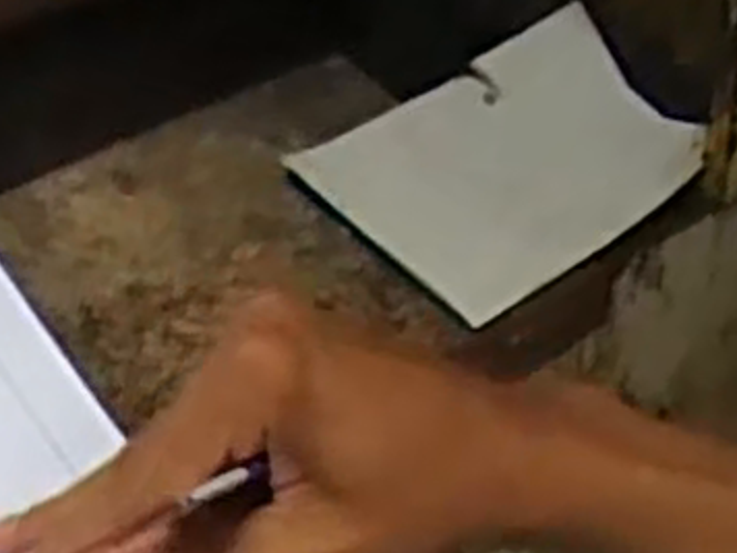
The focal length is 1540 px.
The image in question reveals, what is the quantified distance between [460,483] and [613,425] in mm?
50

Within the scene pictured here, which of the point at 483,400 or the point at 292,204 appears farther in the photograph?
the point at 292,204

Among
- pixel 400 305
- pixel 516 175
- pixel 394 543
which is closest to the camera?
pixel 394 543

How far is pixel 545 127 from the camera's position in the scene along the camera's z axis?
91.2 cm

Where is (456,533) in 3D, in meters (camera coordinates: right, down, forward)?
(0.023, 0.066, 0.394)

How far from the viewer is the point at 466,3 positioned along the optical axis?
1.00 meters

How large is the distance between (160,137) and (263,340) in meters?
0.53

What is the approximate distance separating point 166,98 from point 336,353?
2.020 feet

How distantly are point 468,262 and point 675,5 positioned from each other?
322 millimetres

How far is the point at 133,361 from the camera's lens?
0.77m

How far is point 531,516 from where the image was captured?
395 millimetres

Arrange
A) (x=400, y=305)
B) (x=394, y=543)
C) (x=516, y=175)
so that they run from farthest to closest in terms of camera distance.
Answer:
(x=516, y=175)
(x=400, y=305)
(x=394, y=543)

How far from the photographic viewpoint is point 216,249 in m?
0.83

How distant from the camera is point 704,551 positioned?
0.40 meters

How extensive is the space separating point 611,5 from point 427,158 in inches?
8.88

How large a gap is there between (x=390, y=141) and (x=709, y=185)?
0.18 meters

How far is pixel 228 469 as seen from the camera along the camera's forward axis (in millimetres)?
382

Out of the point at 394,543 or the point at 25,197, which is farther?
the point at 25,197

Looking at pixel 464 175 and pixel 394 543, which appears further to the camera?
pixel 464 175

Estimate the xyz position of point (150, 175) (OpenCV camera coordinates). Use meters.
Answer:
(-0.122, -0.057, 0.866)

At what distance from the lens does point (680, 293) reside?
2.959ft

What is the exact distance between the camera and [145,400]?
0.76 metres

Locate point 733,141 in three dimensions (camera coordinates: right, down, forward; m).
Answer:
(0.207, -0.076, 0.871)
